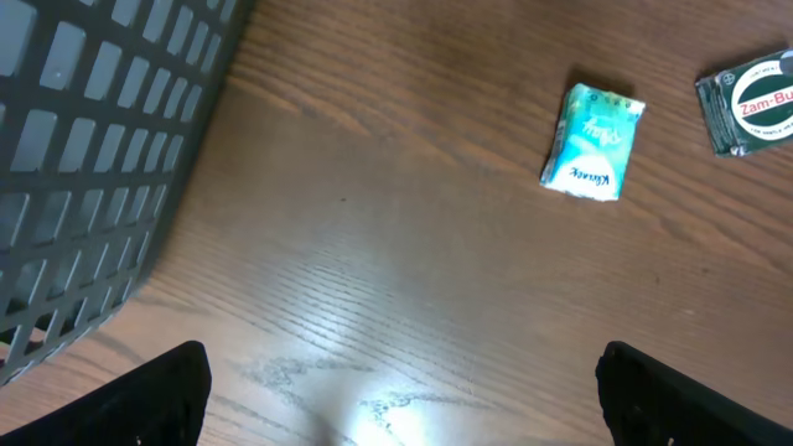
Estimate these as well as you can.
Operator here: in the gripper camera, should I jog up or down to aim at the teal tissue pack?
Up
How close are the fingertips to the green packet near (745,93), distance-wise? Round it.
About 34 centimeters
What left-right shift would put the TCP in line with the teal tissue pack? Round it.
14 centimeters to the right
Along the line the hand is pointing, how far ahead of the fingertips does the teal tissue pack lie? Round it.
About 22 centimeters
